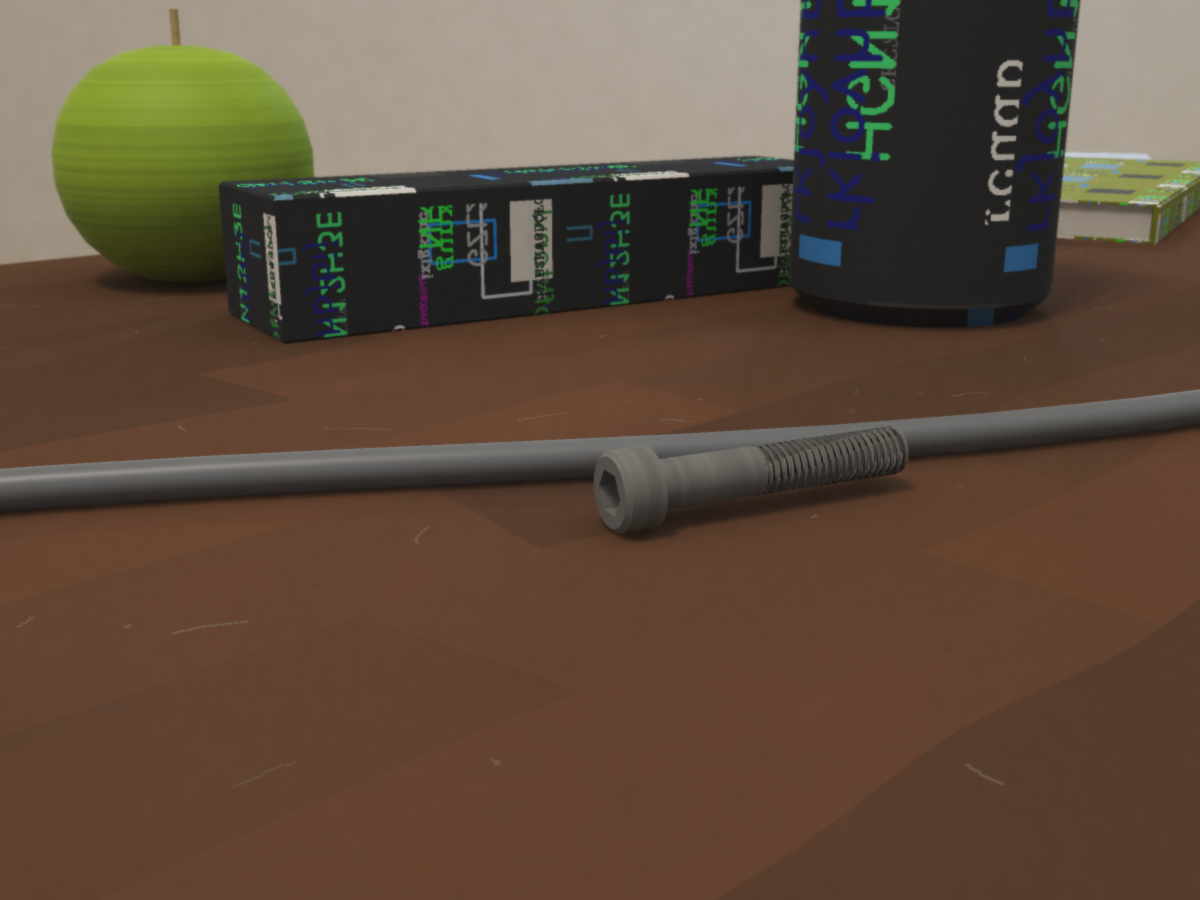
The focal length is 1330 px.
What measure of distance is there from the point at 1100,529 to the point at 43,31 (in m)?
3.238

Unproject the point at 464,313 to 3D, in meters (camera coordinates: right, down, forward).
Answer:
(-0.035, -0.036, 0.346)

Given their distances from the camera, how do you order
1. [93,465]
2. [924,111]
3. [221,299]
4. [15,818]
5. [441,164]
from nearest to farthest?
[15,818] < [93,465] < [924,111] < [221,299] < [441,164]

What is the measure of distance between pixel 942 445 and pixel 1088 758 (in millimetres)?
103

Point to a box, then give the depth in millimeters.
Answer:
(499,242), 346 millimeters

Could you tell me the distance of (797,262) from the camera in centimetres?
36.1

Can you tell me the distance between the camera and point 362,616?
0.168m

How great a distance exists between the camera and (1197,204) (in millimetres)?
597

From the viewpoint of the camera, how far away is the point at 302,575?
181mm

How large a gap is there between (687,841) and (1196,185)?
0.549 metres

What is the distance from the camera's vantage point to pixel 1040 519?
203mm

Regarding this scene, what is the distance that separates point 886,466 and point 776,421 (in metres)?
0.046

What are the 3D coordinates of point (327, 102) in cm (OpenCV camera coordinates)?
(-59.4, -75.8, 289.1)

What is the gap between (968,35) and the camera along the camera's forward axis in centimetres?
31.7

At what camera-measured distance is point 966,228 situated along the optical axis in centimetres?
33.0

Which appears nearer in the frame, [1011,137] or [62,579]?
[62,579]

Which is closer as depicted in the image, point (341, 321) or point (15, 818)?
point (15, 818)

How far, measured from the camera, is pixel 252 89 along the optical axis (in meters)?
0.382
